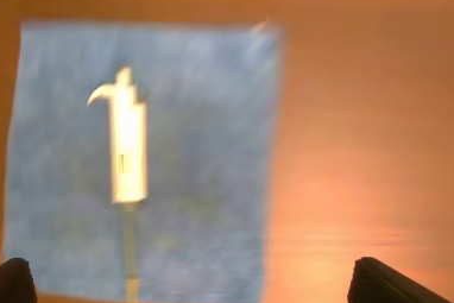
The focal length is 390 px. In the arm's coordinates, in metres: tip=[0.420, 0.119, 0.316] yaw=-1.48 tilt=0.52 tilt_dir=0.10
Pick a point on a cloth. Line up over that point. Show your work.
Cloth: pixel (202, 164)
Going straight down, the gripper lands at: (204, 191)
Offset right in the image: about -0.002 m
Offset up in the image: about 0.029 m
Image right, in the arm's axes = (cos(yaw), sin(yaw)) = (cos(-1.48), sin(-1.48)) = (0.091, -0.996)
Image up, in the arm's axes = (-sin(yaw), cos(yaw)) = (0.996, 0.091)
Move = offset right * image right + offset up * image up = -0.002 * (0.091, -0.996) + 0.029 * (0.996, 0.091) = (0.029, 0.005) m
Goal = tip + move = (0.420, 0.119) + (0.029, 0.005) = (0.449, 0.124) m
Distance to move = sqrt(0.029^2 + 0.005^2) = 0.029 m
Lined up already (within 0.02 m)? 0.029 >= 0.02, so no
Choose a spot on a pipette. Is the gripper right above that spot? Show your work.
Pipette: pixel (126, 150)
Going straight down, the gripper lands at: (204, 191)
Offset right in the image: about -0.085 m
Offset up in the image: about 0.044 m
Image right, in the arm's axes = (cos(yaw), sin(yaw)) = (cos(-1.48), sin(-1.48)) = (0.091, -0.996)
Image up, in the arm's axes = (-sin(yaw), cos(yaw)) = (0.996, 0.091)
Move = offset right * image right + offset up * image up = -0.085 * (0.091, -0.996) + 0.044 * (0.996, 0.091) = (0.036, 0.089) m
Goal = tip + move = (0.420, 0.119) + (0.036, 0.089) = (0.456, 0.208) m
Distance to move = sqrt(0.036^2 + 0.089^2) = 0.096 m
Lined up (within 0.02 m)? 0.096 >= 0.02, so no
